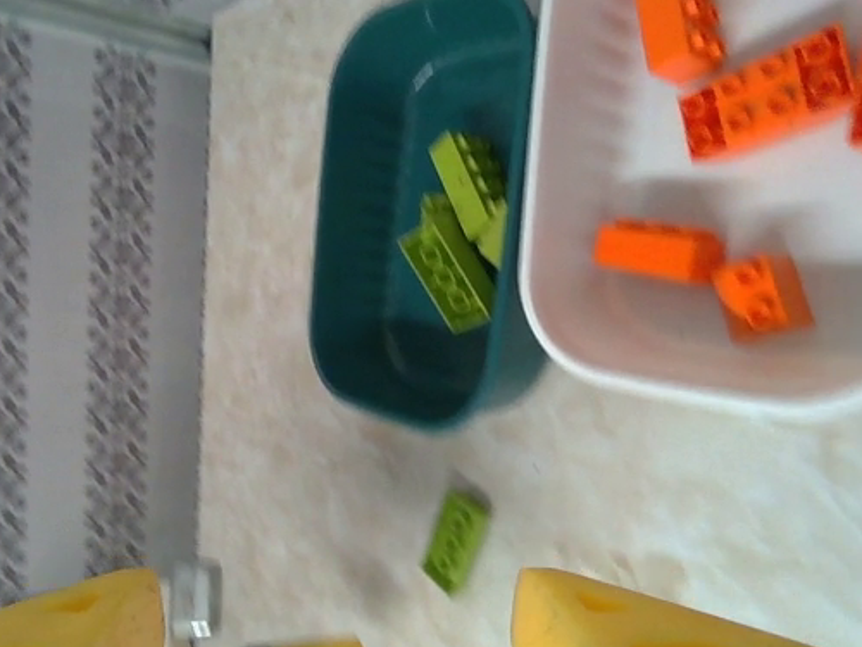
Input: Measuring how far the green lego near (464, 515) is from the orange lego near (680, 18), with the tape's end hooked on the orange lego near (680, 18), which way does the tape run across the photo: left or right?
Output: left
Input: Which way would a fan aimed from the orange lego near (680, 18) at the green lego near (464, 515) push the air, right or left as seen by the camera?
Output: left
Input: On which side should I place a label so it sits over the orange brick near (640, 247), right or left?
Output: right
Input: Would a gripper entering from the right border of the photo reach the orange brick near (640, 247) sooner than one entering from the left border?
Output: yes
